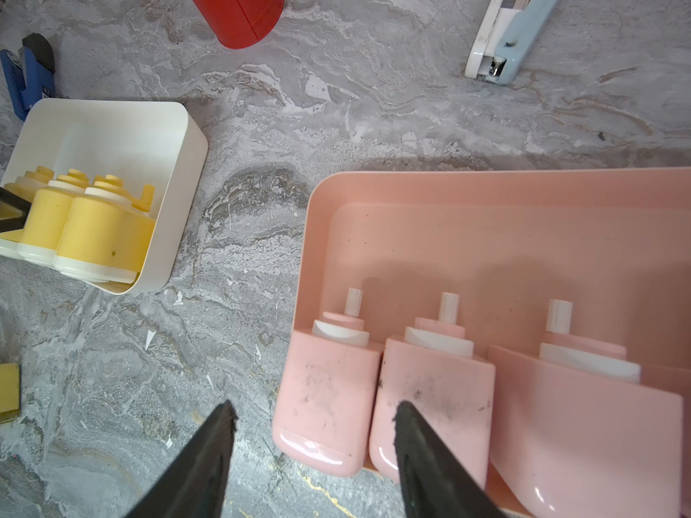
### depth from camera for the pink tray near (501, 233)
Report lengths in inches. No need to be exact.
About 9 in from the camera.

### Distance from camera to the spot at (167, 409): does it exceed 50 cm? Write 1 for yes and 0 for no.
0

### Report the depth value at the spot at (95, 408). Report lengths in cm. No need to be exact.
About 28 cm from the camera.

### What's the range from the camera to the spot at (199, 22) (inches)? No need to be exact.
14 in, roughly.

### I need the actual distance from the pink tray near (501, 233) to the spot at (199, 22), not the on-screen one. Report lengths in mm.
They're about 415 mm apart.

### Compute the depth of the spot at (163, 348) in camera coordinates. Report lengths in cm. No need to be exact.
27 cm, roughly.

